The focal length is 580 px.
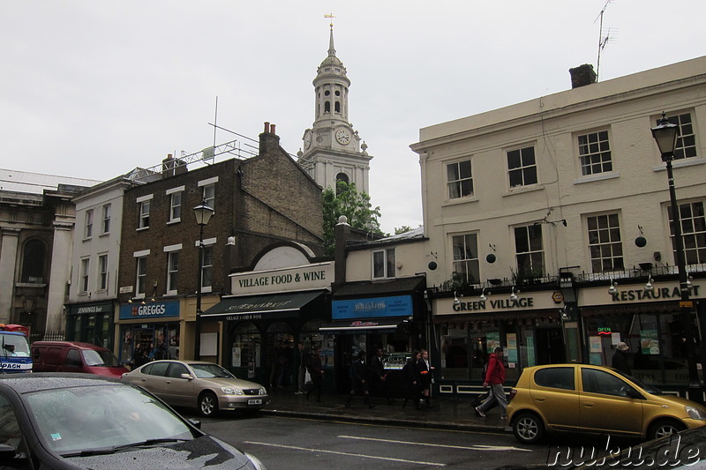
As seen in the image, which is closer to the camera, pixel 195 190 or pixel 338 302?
pixel 338 302

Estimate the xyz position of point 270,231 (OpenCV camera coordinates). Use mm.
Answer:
(-4034, -173, 28219)

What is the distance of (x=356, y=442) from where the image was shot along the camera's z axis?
36.2 ft

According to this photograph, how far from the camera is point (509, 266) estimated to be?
1802 cm

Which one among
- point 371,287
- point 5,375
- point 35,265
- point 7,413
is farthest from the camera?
point 35,265

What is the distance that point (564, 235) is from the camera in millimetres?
17266

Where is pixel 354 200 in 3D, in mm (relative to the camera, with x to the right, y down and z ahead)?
(117, -3049, 51125)

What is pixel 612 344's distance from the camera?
634 inches

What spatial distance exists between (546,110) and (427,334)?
8097mm

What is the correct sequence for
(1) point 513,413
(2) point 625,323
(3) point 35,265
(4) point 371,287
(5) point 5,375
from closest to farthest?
(5) point 5,375 < (1) point 513,413 < (2) point 625,323 < (4) point 371,287 < (3) point 35,265

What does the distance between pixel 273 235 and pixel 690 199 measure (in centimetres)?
1823

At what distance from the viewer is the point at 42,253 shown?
41.8m

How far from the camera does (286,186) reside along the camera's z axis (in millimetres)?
29953

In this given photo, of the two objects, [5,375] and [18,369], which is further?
[18,369]

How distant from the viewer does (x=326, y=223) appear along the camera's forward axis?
157ft

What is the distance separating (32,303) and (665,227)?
129 ft

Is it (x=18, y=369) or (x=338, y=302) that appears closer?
(x=18, y=369)

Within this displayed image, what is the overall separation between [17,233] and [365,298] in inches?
1265

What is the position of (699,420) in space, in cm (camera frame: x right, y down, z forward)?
(560, 300, 933)

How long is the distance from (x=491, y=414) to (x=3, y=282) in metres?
37.1

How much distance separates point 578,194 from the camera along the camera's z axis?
17266mm

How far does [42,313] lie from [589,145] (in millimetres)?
37584

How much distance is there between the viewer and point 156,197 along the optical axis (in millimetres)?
29797
